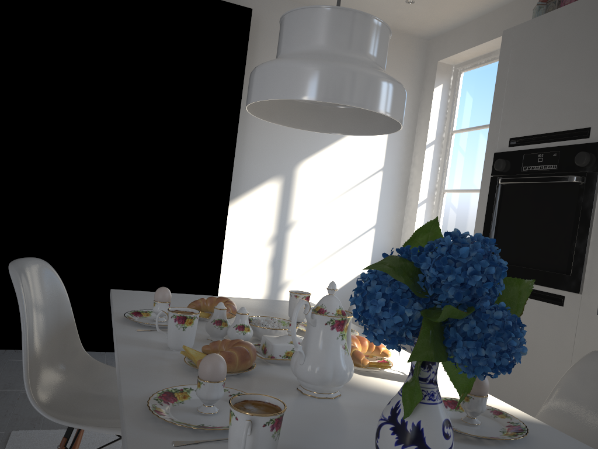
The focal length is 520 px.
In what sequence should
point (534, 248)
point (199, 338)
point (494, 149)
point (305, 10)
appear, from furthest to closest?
point (494, 149) > point (534, 248) > point (199, 338) > point (305, 10)

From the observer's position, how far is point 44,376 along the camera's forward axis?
4.81 ft

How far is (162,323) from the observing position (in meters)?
1.47

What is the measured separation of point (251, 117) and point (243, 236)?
866mm

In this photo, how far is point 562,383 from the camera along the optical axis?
1262 millimetres

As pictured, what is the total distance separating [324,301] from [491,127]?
6.57 ft

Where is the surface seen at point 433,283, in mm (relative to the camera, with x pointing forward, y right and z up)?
(690, 180, -51)

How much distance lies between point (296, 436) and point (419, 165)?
11.7 feet

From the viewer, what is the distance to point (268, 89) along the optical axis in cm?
110

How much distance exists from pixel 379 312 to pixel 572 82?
2024 millimetres

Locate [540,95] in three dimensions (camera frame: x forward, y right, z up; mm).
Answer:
(2377, 1109, 685)

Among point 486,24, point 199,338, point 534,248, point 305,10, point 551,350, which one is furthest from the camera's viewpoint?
point 486,24

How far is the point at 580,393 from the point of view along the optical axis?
48.4 inches

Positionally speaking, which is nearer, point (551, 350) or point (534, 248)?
point (551, 350)

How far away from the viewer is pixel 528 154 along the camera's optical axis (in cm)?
239

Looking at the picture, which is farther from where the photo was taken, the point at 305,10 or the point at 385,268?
the point at 305,10

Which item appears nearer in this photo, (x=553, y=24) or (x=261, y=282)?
(x=553, y=24)

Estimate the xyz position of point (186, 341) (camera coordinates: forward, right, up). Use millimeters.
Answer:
(1221, -265, -228)

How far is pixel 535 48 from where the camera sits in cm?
244

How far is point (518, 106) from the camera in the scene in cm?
249

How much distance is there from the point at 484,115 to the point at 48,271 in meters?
3.22

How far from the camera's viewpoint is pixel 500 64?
2.65 meters

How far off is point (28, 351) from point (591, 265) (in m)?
1.99
